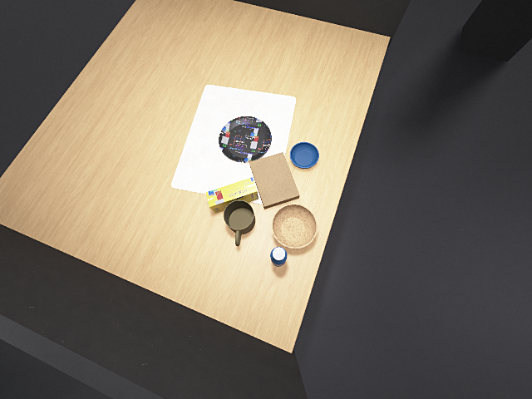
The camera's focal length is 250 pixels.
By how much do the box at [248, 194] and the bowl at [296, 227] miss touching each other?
7.6cm.

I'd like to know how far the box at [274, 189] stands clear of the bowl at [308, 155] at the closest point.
1.5cm.

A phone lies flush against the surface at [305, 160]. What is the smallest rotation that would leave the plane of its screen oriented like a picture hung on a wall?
88 deg.

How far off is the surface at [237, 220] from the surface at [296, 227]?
17.9cm.

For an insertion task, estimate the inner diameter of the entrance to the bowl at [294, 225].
12.1cm.

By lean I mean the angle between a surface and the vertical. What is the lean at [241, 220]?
90 deg.

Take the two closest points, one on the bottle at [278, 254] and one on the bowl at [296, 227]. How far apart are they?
1.0cm.

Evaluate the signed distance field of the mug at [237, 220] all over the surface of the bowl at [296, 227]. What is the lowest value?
4.9cm.

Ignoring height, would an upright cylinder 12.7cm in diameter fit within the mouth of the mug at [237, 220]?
No.

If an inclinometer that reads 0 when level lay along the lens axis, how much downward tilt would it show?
71 deg.

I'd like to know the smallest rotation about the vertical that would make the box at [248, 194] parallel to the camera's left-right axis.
19 deg.

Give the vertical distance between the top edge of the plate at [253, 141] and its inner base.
1.1cm.

